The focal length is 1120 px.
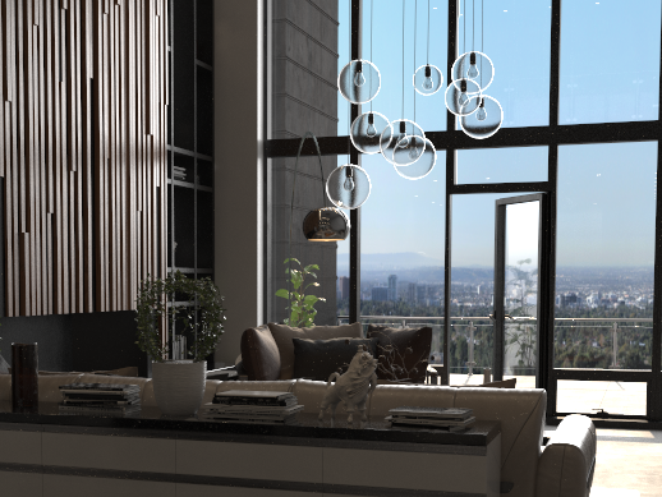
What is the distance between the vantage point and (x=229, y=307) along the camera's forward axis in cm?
1034

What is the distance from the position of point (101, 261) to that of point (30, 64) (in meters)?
1.51

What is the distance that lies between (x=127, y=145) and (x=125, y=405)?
4222 mm

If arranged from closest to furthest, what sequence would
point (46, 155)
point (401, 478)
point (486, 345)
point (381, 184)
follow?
point (401, 478) < point (46, 155) < point (381, 184) < point (486, 345)

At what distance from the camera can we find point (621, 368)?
9.68m

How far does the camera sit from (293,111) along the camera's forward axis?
1051cm

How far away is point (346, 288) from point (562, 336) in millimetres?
1947

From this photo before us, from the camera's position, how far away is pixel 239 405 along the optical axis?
416cm

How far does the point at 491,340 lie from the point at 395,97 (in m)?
5.20

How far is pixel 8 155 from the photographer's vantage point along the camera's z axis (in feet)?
21.8

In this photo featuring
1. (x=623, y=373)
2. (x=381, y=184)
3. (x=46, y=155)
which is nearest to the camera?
(x=46, y=155)

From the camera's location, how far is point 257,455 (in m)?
4.04

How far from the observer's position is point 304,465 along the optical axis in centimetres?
399

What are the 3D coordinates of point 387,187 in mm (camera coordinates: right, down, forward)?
(499, -539, 10255)

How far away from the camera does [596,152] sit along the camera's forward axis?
32.1ft

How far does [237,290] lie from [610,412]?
3437mm

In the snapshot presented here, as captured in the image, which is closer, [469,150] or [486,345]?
[469,150]

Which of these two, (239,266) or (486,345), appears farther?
(486,345)

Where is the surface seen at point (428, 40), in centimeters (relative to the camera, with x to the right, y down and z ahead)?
(84, -181, 1020)

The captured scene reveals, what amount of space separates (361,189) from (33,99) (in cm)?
231

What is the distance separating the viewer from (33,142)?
6.97 m

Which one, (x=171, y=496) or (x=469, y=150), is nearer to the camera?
(x=171, y=496)

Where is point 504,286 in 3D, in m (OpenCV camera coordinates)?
(1.58, 0.37, 10.54)
